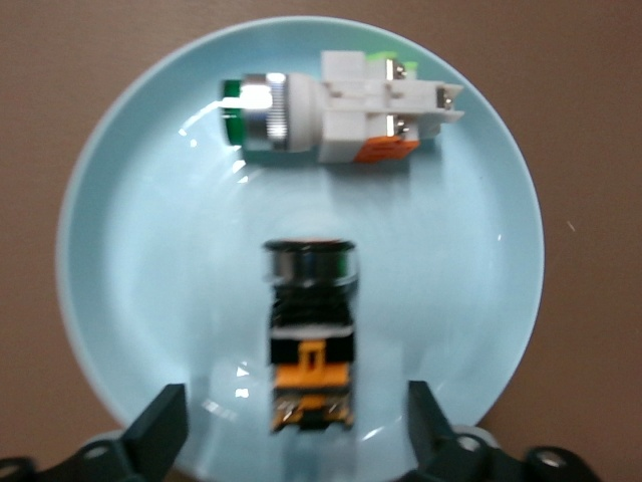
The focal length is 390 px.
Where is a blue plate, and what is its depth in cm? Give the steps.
Position in the image: (168, 218)
Edge pixels: (57, 249), (543, 249)
Apparent size = 543 − 57 = 486 px
Physical size ≈ 18.6 cm
Depth = focal length × physical size / apparent size = 390 × 18.6 / 486 = 14.9 cm
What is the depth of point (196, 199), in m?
0.157
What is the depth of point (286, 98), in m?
0.132
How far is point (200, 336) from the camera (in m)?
0.159
